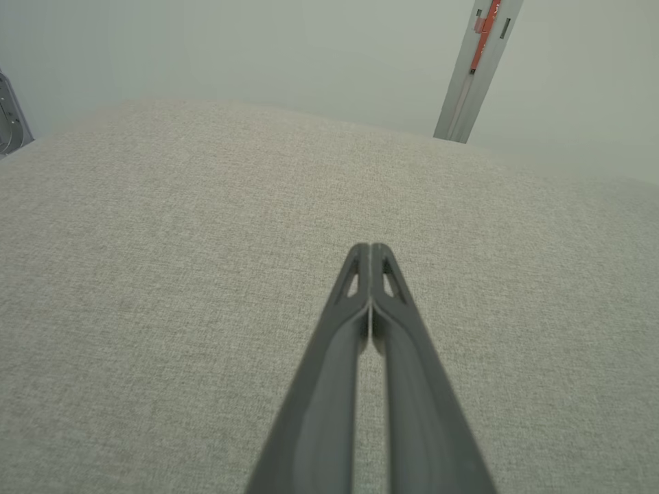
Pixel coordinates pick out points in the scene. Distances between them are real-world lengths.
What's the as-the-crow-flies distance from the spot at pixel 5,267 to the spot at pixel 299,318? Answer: roughly 17.9 cm
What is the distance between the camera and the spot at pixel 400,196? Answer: roughly 29.4 cm
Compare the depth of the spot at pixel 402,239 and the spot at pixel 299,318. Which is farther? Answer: the spot at pixel 402,239
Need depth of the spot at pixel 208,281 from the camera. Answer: roughly 21.1 cm
